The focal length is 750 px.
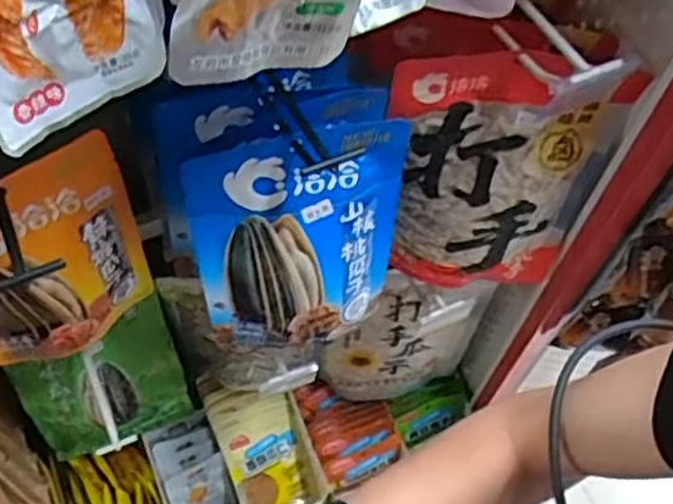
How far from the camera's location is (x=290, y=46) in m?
0.35

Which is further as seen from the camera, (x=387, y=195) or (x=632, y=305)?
(x=632, y=305)

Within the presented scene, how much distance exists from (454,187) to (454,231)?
0.05m

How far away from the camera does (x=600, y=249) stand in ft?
2.39

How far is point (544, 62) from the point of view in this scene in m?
0.55

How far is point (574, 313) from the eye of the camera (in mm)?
801

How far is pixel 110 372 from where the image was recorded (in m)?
0.86

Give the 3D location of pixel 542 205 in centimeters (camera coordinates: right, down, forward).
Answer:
(17.4, -3.8, 65.0)

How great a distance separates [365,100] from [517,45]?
13.1 centimetres

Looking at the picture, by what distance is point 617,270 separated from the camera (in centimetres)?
71.4

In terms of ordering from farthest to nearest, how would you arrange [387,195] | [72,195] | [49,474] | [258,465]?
[258,465], [49,474], [387,195], [72,195]

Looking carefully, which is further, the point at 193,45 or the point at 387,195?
the point at 387,195

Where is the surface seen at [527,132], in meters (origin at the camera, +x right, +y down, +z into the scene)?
(0.149, -0.093, 0.608)

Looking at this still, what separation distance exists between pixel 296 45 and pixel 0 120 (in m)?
0.14

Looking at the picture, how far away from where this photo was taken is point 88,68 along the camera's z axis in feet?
1.14

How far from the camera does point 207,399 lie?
104.3cm

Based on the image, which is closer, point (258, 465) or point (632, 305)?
point (632, 305)

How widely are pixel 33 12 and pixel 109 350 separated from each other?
0.59 m

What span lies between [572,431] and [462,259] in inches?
13.90

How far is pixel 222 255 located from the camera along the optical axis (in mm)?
550

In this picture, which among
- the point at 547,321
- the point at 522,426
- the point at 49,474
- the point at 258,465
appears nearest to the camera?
the point at 522,426

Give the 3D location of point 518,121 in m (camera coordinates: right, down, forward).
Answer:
(0.142, -0.102, 0.605)

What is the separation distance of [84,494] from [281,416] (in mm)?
293
